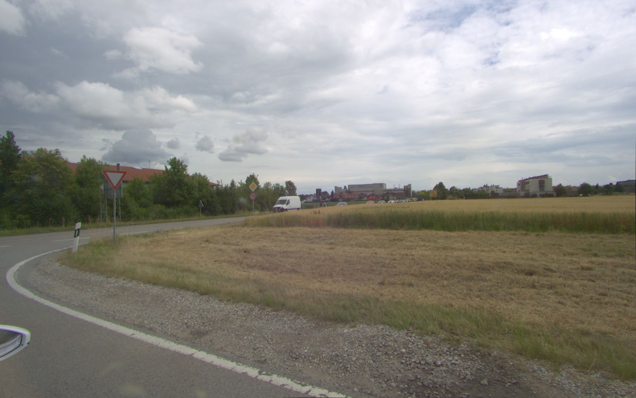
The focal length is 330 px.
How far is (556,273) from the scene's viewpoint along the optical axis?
7205 mm

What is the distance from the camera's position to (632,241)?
1137cm

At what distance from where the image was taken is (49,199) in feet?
99.2

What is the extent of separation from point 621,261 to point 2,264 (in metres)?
16.2

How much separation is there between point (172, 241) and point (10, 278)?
6.36 m

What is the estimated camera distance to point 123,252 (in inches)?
434

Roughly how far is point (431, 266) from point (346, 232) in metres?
8.17

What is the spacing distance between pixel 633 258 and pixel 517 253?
269cm

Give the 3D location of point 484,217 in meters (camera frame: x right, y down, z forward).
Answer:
(8.48, 0.63, 16.59)

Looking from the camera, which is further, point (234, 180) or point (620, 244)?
point (234, 180)

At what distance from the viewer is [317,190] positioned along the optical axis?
69664mm

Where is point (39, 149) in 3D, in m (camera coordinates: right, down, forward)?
(-26.80, -5.12, 31.26)

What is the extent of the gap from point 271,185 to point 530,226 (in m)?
66.6

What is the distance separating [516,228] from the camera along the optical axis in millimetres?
15596

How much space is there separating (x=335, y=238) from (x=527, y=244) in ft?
22.9

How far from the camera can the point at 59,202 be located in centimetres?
3036

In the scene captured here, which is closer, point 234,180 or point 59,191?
point 59,191

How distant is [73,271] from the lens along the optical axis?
25.1ft

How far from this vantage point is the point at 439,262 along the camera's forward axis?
8.20m

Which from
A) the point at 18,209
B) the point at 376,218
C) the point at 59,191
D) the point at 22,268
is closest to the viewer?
the point at 22,268

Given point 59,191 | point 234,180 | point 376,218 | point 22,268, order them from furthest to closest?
point 234,180 > point 59,191 > point 376,218 > point 22,268

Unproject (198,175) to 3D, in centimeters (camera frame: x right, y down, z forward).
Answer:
(-1879, -440, 5108)

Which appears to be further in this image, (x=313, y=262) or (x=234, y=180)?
(x=234, y=180)
